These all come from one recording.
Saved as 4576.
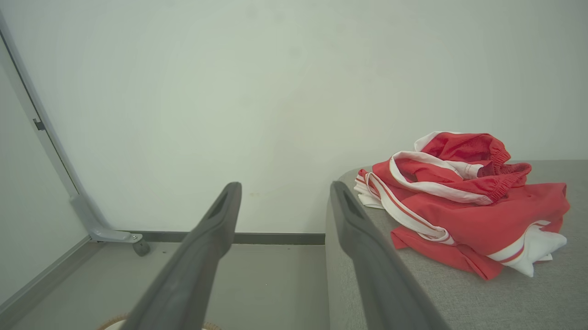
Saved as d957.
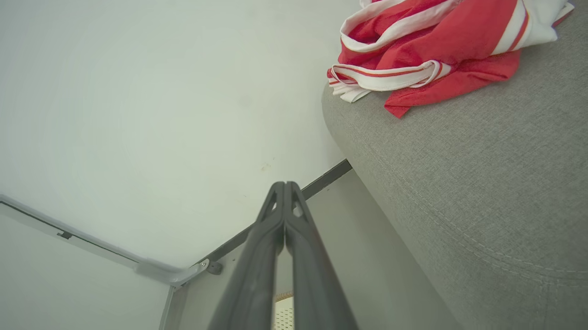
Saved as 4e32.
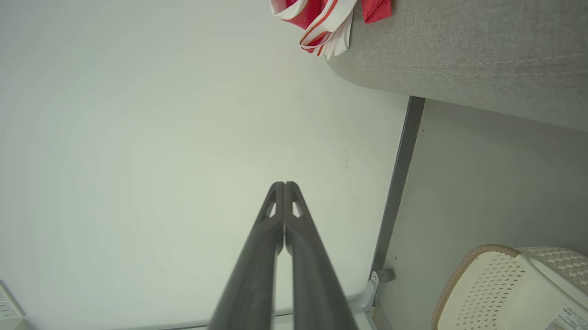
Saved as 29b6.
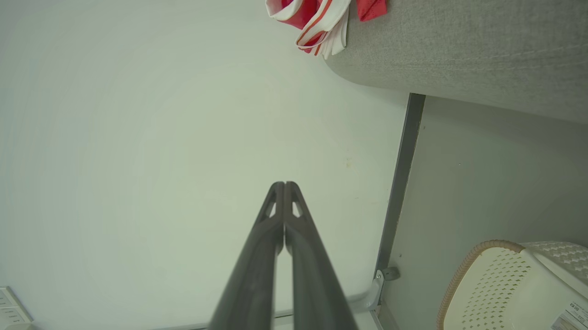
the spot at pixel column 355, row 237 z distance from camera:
82 cm
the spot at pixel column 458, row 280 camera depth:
40 cm
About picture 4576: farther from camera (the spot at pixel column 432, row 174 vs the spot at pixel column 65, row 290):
the spot at pixel column 65, row 290
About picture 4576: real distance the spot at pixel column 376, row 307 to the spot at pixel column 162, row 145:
76 cm
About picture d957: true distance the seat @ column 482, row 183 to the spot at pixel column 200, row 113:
59 cm
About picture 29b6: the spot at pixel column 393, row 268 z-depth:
85 cm
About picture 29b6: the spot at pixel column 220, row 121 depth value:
56 cm
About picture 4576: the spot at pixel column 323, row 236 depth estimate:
78 cm
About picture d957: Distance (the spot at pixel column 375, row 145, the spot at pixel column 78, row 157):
77 cm
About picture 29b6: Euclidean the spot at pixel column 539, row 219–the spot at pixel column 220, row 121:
68 cm
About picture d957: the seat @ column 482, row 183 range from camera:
18 cm
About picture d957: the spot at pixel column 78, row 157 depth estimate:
60 cm
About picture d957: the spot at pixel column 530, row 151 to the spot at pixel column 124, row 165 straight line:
82 cm
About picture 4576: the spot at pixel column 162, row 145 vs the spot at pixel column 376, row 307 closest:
the spot at pixel column 376, row 307
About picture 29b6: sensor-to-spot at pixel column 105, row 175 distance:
56 cm
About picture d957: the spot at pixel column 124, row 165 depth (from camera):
64 cm
